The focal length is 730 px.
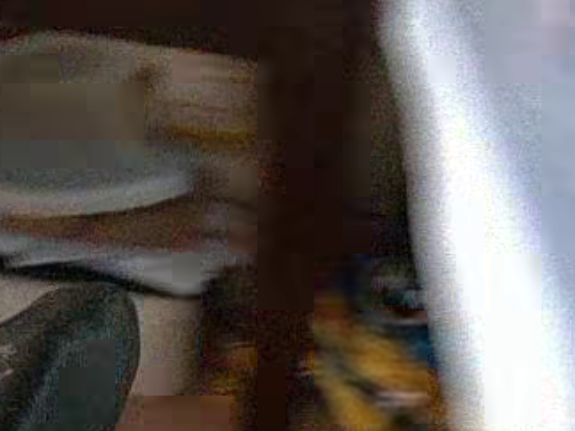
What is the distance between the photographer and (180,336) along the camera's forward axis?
3.079ft

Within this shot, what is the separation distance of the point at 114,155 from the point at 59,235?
0.14 meters

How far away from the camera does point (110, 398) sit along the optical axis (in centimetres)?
9.0

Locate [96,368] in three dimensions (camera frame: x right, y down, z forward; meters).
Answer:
(-0.023, 0.018, 0.085)

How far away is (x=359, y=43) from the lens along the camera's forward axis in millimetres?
476

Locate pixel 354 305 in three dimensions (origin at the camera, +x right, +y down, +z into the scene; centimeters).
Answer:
(8.3, 11.3, 88.5)

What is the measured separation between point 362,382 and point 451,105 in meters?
0.62

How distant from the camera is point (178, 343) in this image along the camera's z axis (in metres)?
0.94

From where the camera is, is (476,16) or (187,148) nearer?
(476,16)

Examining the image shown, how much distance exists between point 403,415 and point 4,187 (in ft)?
1.83

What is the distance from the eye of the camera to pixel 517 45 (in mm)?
314

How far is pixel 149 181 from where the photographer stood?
0.94 m

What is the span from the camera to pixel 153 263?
2.864 ft

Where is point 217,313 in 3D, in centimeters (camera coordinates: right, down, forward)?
(-9.3, 13.0, 95.1)

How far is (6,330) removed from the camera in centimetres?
8.1

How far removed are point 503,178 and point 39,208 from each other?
2.557 feet

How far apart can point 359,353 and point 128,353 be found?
774mm

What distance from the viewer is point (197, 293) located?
2.948ft
